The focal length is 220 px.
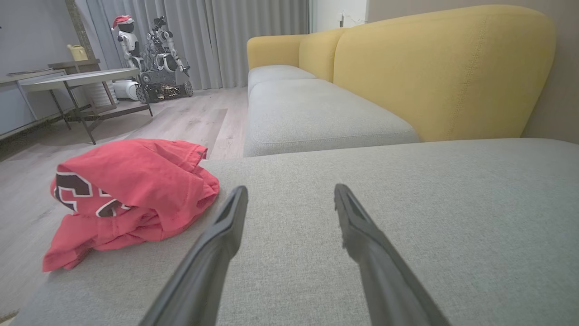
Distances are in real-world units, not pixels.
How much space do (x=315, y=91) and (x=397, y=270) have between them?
1121mm

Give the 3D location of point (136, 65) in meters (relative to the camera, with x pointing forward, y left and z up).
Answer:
(2.915, 2.073, 1.446)

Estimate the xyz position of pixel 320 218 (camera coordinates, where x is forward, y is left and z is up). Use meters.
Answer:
(0.292, -0.040, -0.060)

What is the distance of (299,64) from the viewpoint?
2.625m

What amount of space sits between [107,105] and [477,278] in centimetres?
353.0

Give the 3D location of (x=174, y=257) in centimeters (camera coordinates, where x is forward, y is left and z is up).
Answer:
(25.2, 13.3, -9.9)

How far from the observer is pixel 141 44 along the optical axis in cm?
300.7

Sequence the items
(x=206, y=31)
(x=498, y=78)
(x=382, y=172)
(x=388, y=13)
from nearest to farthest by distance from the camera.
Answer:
(x=382, y=172) → (x=498, y=78) → (x=388, y=13) → (x=206, y=31)

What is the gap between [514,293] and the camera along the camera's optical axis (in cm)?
19.9

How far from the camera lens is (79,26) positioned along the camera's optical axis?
238.1cm

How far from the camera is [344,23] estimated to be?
204.0 centimetres

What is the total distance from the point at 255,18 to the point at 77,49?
87.31 inches

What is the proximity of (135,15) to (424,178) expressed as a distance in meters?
4.112

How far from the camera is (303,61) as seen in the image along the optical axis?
2417 mm

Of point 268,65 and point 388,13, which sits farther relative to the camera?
point 268,65

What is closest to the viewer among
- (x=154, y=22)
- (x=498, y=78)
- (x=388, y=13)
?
(x=498, y=78)

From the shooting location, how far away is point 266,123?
0.741m

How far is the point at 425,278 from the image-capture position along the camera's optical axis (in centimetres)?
21.6

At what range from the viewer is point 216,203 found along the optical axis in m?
0.329

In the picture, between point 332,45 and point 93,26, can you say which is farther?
point 93,26

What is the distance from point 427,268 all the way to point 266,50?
2940 millimetres

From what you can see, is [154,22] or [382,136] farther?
[154,22]

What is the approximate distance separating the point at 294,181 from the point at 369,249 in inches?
11.82
